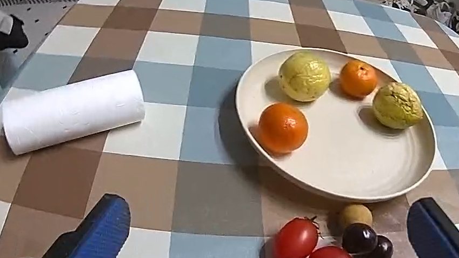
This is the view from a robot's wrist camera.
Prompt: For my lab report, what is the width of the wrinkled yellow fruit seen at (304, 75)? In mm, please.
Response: Just about 47 mm.

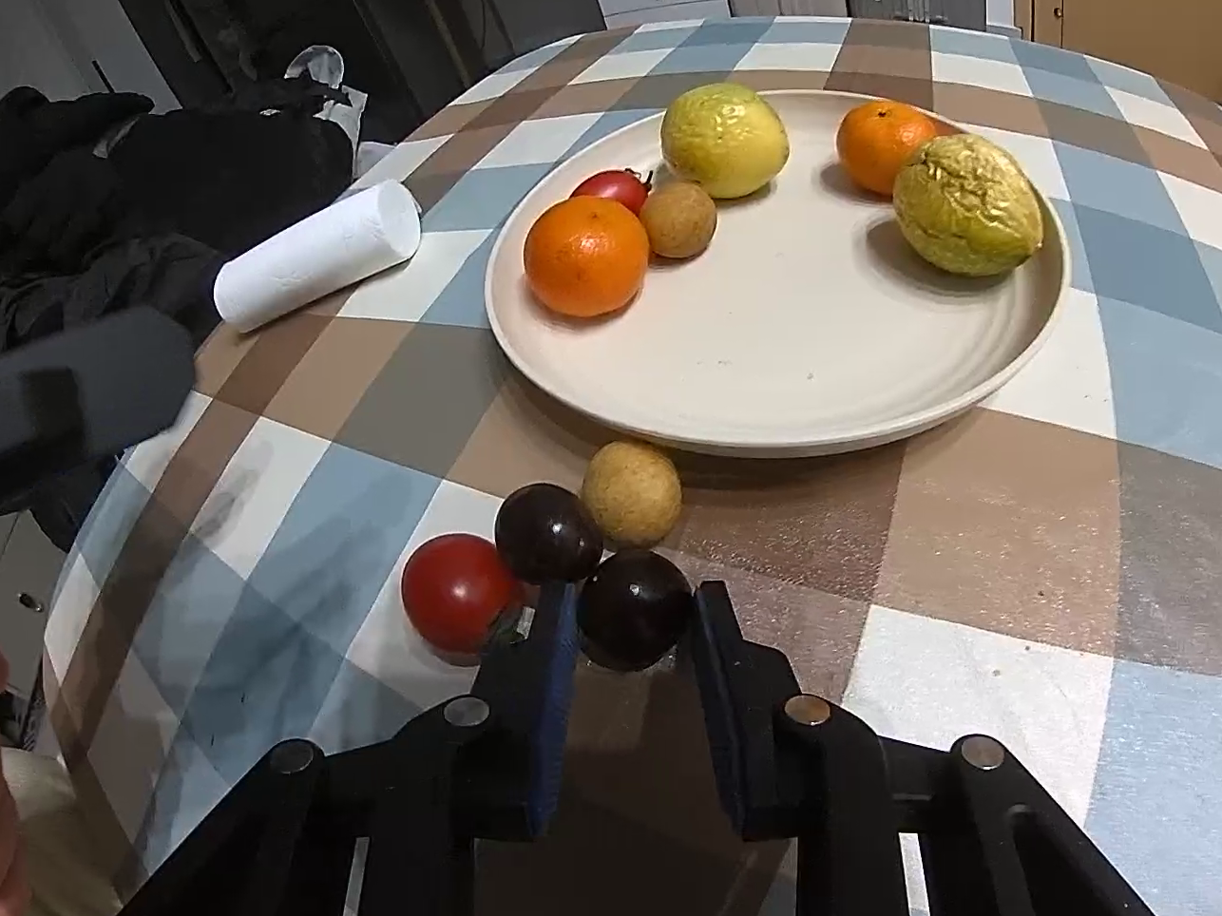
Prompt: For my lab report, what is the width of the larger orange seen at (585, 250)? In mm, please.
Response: Just about 41 mm.

